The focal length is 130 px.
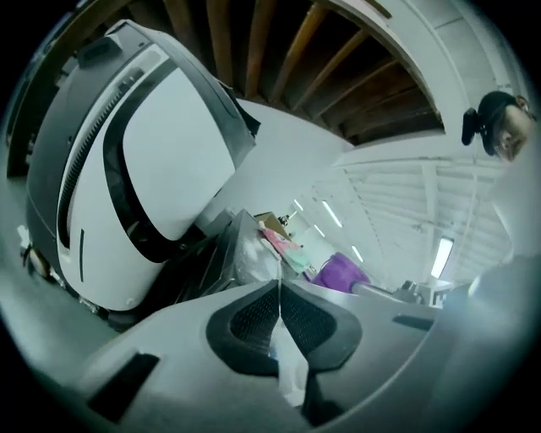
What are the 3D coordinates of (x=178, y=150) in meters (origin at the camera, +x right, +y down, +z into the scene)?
(-0.199, -0.136, 0.210)

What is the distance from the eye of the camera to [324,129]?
1456 mm

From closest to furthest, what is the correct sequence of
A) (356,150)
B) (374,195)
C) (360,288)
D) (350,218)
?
(360,288) < (356,150) < (374,195) < (350,218)

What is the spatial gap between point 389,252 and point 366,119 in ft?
11.749

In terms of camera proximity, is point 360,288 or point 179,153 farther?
point 179,153

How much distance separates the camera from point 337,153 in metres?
1.623

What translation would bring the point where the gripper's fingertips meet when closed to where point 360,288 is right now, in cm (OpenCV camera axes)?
(13.3, 6.6, 6.1)

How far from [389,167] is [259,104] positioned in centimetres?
196.0

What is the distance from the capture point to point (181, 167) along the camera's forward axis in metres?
0.228

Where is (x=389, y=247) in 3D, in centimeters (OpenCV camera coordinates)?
(308.9, 83.1, 273.4)

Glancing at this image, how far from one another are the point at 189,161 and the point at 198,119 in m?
0.090

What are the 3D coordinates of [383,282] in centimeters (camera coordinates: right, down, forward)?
(462.4, 279.8, 413.6)

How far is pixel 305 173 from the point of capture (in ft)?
5.300

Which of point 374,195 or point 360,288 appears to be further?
point 374,195

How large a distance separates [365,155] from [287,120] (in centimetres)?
111.8

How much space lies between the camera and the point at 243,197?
152.0cm

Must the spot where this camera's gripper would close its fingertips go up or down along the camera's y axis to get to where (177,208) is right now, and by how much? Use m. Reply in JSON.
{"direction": "up", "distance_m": 0.074}

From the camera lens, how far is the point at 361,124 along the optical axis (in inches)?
44.55

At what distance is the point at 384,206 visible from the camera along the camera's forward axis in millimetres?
2080

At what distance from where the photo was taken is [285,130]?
4.496 feet

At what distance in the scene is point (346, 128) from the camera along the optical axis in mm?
1360

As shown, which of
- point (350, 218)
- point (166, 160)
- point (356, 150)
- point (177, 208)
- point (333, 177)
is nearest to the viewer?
point (166, 160)

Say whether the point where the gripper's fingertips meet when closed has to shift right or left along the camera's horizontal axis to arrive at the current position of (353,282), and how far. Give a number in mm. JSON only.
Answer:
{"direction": "right", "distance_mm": 129}

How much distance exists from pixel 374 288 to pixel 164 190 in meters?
0.451

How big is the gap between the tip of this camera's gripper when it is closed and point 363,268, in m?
6.592

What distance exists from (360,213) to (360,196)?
61.6cm
